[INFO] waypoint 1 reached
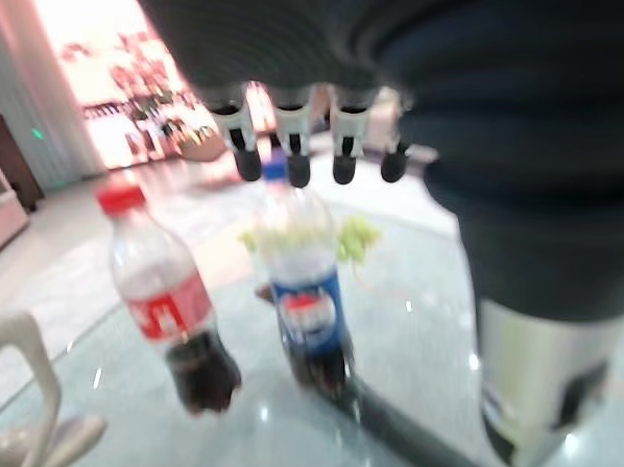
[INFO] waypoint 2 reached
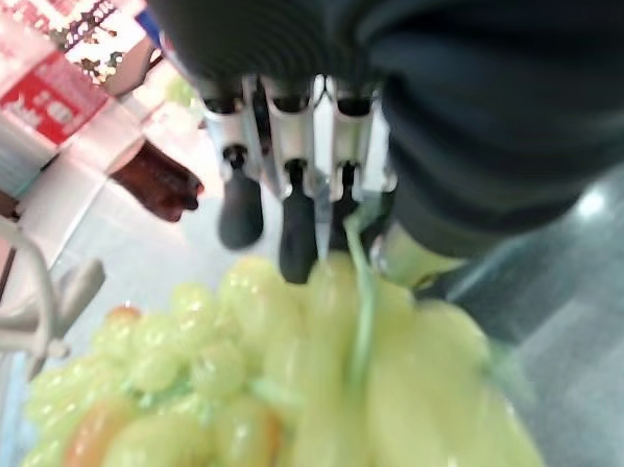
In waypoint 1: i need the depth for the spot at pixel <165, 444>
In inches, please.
11.3
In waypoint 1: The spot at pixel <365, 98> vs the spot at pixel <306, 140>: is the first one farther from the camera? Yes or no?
No.
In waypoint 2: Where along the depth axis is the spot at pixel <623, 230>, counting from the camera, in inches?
5.2
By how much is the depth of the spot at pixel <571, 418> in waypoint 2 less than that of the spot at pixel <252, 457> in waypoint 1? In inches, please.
6.4
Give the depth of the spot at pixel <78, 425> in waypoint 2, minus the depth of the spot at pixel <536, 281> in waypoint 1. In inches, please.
2.4
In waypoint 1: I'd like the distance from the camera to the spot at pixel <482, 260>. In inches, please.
2.6
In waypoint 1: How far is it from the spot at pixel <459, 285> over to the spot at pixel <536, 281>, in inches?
15.8
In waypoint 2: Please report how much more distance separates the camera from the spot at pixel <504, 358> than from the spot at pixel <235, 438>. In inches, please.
1.0
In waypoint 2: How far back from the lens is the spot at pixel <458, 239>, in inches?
3.0
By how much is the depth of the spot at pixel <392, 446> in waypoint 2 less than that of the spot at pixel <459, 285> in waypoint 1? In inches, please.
13.3
